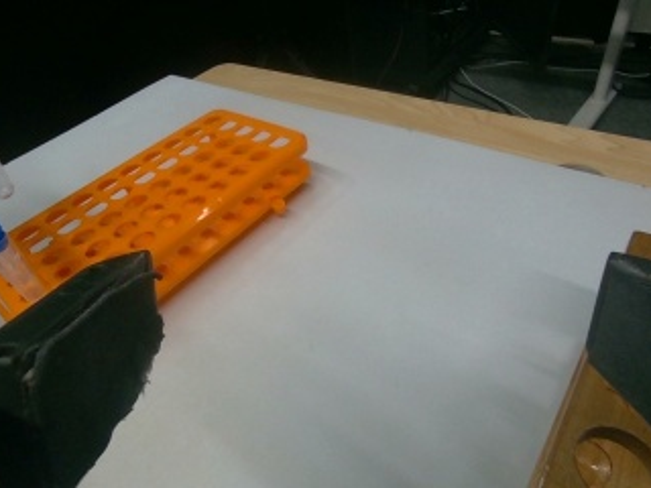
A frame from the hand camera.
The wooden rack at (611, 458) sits 13 centimeters from the camera.
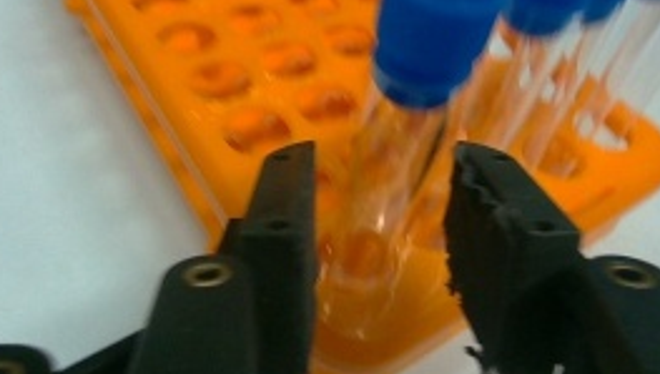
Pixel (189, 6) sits 18 centimeters from the camera.
